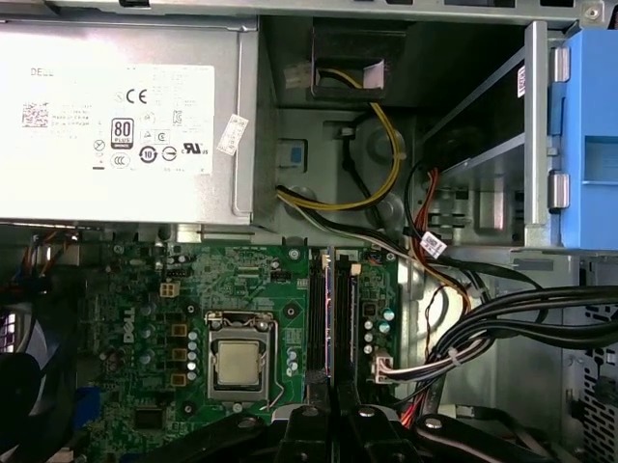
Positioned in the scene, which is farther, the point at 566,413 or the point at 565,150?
the point at 566,413

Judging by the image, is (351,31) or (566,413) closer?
(351,31)

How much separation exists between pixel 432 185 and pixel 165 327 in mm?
217

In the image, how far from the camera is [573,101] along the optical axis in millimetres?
141

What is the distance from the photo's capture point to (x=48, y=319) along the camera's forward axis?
21.5cm

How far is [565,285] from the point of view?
0.818 feet

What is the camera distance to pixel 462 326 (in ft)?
0.751

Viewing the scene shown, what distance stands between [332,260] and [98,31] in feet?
0.624

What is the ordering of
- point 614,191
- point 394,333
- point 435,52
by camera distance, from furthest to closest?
1. point 394,333
2. point 435,52
3. point 614,191

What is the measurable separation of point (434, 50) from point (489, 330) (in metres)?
0.156

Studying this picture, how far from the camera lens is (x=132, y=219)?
147mm

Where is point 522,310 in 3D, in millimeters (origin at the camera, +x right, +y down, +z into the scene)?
(120, 42, 211)

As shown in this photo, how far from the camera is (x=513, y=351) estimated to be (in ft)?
0.999

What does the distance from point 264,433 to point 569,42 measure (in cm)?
17.2

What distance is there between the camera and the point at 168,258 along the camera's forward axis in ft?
0.940

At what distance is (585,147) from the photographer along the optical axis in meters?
0.141

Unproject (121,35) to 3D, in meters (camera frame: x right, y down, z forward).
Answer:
(-0.072, -0.078, 0.147)

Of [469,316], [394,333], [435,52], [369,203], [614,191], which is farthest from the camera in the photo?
[394,333]

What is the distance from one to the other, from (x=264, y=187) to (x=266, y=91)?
4.6 centimetres

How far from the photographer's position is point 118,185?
147 millimetres

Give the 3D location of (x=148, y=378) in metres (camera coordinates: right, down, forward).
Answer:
(-0.118, 0.107, 0.284)

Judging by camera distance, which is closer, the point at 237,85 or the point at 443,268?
the point at 237,85

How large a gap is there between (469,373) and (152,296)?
25.3 centimetres
